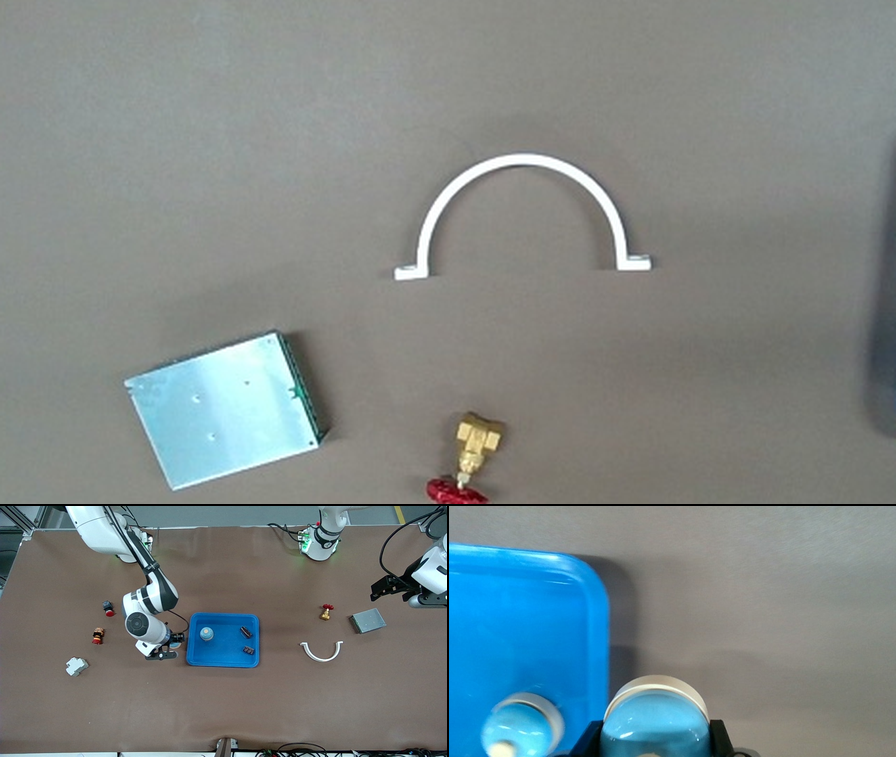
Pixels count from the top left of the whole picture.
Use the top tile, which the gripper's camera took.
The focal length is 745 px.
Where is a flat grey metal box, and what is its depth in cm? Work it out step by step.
Location: (226, 409)
Opposite edges: (148, 435), (307, 385)
Apparent size = sqrt((307 - 148)^2 + (435 - 385)^2) = 167 px
True size ≈ 13.6 cm
Distance = focal length * true size / apparent size = 745 * 13.6 / 167 = 60.7 cm
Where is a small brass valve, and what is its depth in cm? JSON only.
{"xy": [468, 464], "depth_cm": 60.6}
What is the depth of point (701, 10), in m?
0.56
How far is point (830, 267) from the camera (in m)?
0.59
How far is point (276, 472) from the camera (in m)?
0.64
